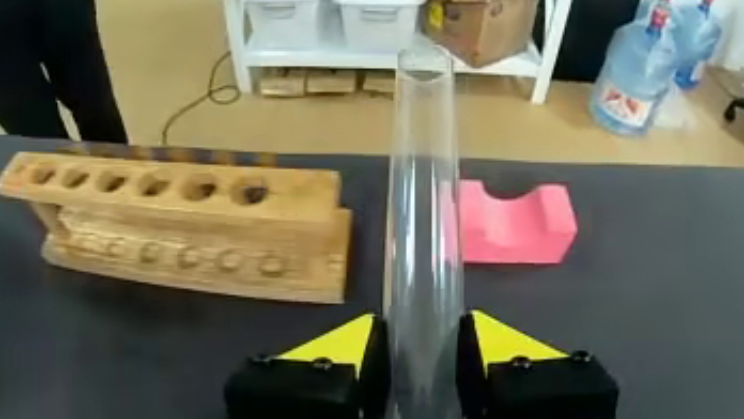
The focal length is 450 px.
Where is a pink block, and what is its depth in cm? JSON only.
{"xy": [514, 221], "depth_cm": 30.3}
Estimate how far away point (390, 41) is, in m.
1.54
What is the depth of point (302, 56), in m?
1.53
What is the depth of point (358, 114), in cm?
158.9
